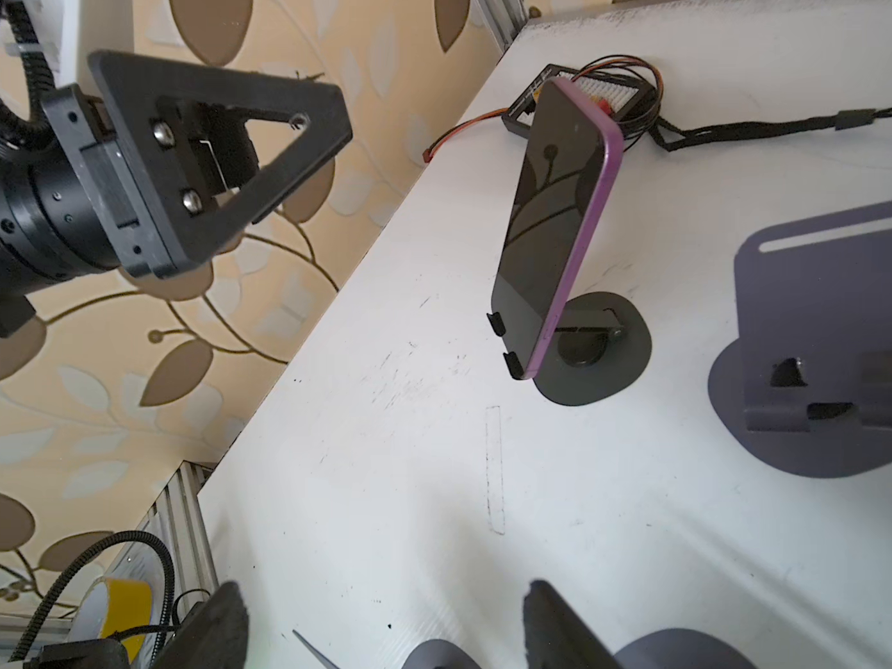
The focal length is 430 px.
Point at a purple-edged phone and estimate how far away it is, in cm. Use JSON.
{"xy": [572, 159], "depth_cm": 19.1}
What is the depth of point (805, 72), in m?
0.30
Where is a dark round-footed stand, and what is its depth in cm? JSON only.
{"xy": [598, 355], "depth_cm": 30.2}
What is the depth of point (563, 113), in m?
0.20
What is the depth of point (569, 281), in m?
0.21
